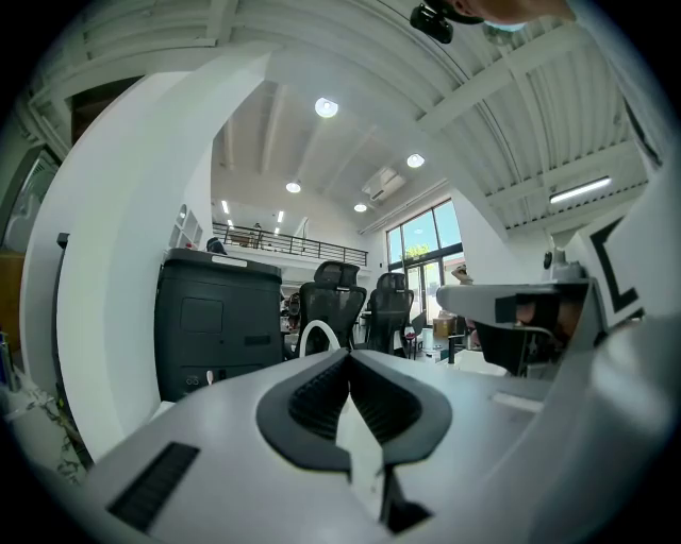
Please identify which of the spot at (415,236) and the spot at (480,183) is nearest the camera.

the spot at (480,183)

Give me the range from the camera to the spot at (422,266). Roughly is fine.

roughly 5.4 metres

Which one's further back, the spot at (291,233) or the spot at (442,293)?

the spot at (291,233)

Which is farther out, the spot at (466,218) or the spot at (278,235)?

the spot at (278,235)

